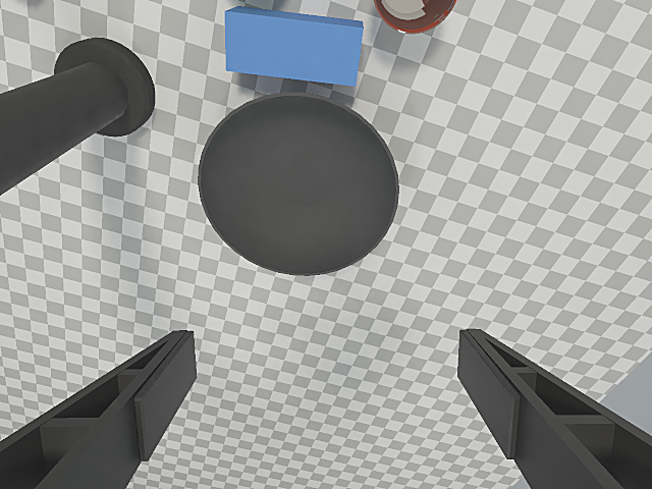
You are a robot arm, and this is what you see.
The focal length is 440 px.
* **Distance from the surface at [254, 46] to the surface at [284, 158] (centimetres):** 12.4
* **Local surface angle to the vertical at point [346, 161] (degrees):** 80
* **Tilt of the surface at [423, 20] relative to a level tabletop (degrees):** 81
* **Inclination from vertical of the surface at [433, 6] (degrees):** 10
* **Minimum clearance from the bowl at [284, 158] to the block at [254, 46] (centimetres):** 1.0
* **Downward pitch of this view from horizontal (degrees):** 57
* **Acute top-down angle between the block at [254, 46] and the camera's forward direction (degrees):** 89
